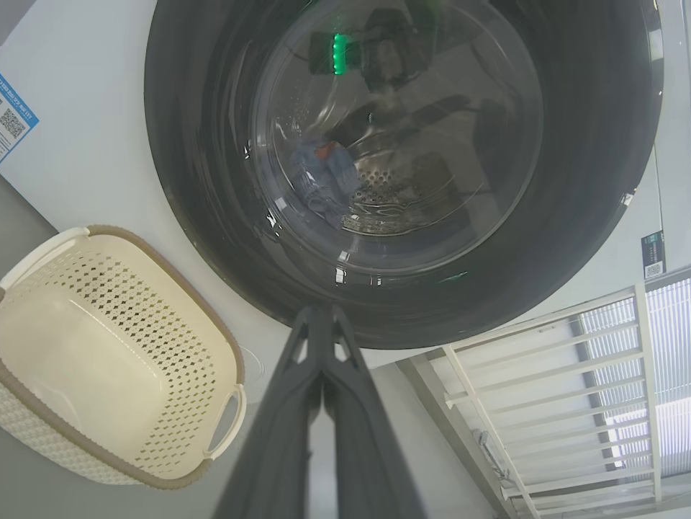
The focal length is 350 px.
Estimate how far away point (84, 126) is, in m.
0.377
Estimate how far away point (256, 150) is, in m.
0.375
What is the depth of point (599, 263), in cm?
40.0
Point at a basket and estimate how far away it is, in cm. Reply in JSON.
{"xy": [98, 368], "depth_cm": 46.2}
